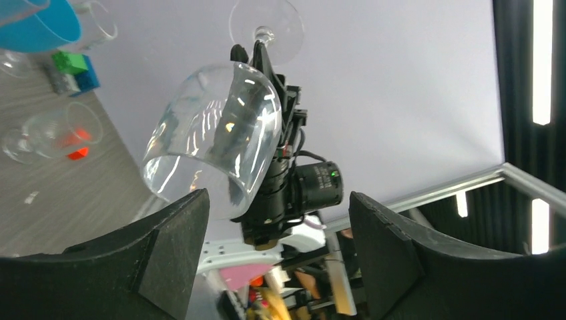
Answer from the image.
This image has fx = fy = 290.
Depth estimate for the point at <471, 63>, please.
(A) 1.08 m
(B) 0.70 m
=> (B)
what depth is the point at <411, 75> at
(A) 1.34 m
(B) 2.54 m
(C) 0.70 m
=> (C)
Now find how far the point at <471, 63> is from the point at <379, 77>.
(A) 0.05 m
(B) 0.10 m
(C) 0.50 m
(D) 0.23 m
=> (D)
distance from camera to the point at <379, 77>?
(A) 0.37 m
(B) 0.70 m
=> (B)
